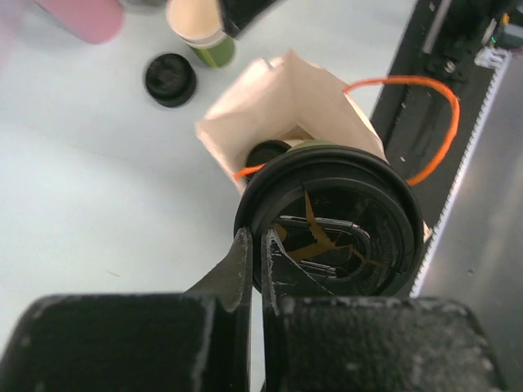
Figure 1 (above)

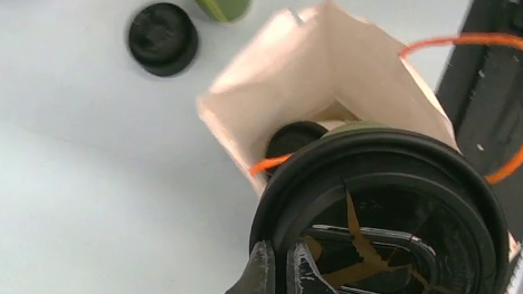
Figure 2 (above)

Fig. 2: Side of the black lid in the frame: left.
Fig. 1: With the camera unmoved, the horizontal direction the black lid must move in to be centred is right.
